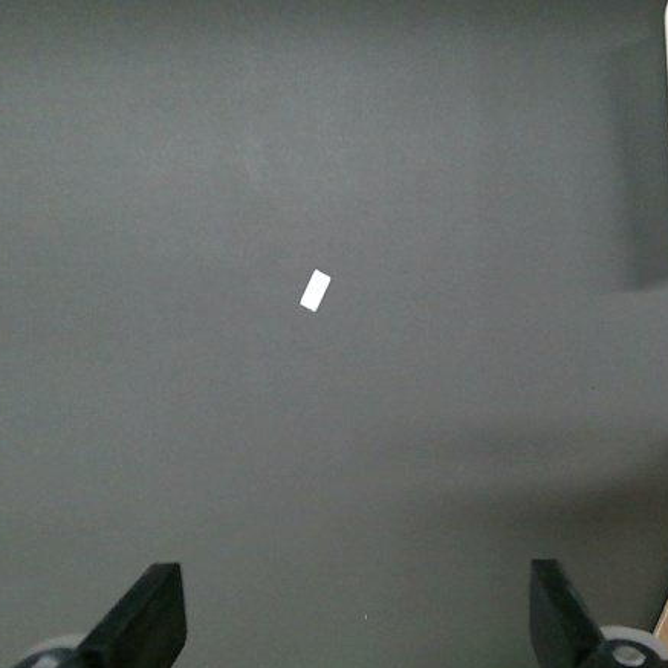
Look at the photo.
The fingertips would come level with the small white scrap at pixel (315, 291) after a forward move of 0.43 meters.
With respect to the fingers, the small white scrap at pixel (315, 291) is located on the left.
